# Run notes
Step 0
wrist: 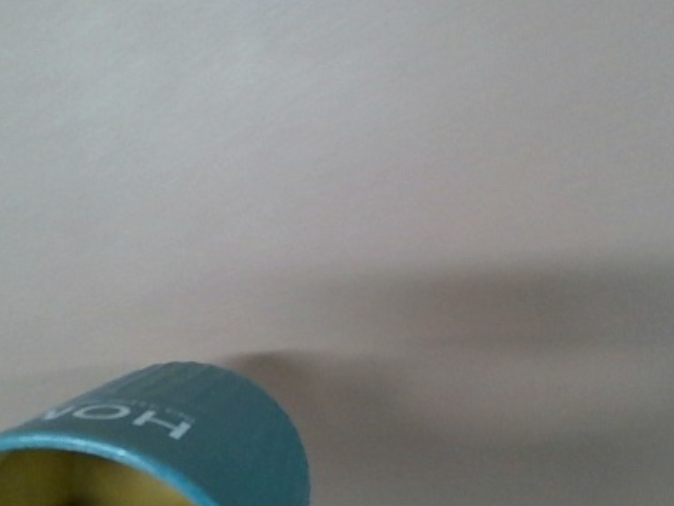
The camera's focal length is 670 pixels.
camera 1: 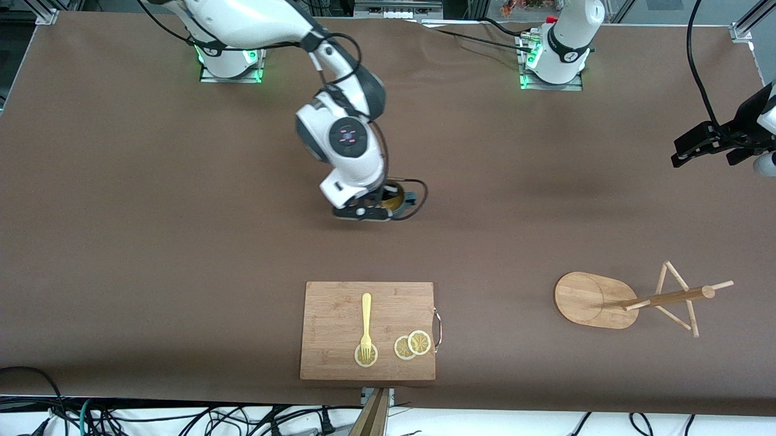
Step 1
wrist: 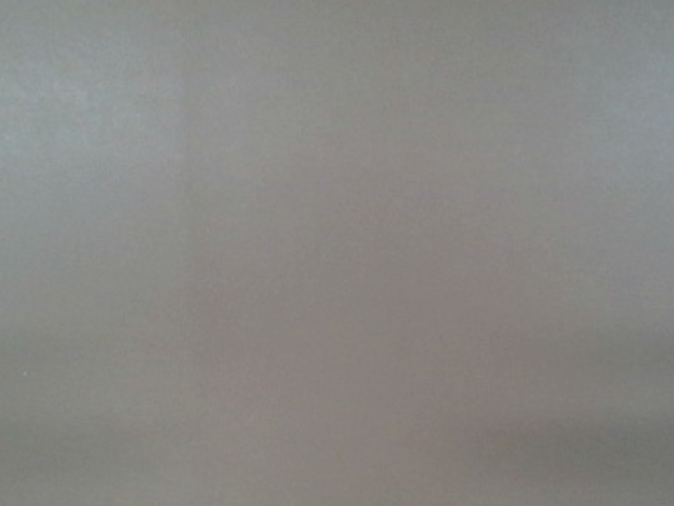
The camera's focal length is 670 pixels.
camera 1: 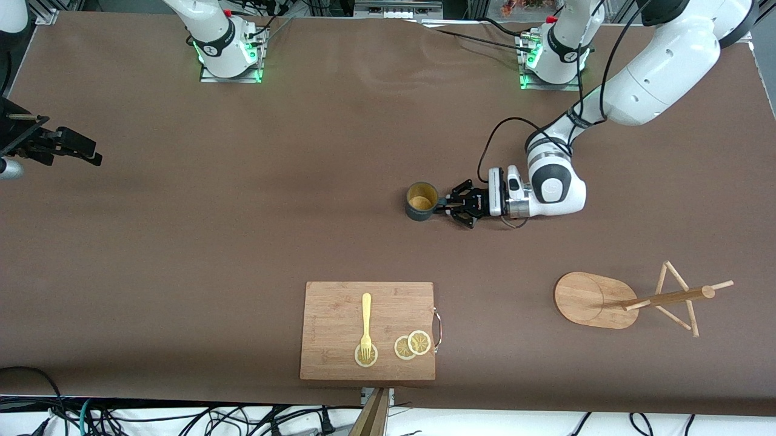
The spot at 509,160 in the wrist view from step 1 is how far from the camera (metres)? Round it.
0.51 m.

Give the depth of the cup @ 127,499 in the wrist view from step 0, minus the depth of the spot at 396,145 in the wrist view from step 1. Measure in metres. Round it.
-0.32 m.

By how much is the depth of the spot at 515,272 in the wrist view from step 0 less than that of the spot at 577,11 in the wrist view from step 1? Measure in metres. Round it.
0.25 m.

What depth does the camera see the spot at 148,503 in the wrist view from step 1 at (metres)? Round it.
0.55 m.

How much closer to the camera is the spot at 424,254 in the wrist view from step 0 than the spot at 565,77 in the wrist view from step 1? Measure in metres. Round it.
0.26 m.

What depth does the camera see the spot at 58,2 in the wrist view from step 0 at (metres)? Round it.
0.25 m.

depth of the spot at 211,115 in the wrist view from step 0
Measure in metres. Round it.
0.25 m.

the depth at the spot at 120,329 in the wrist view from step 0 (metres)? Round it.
0.26 m.

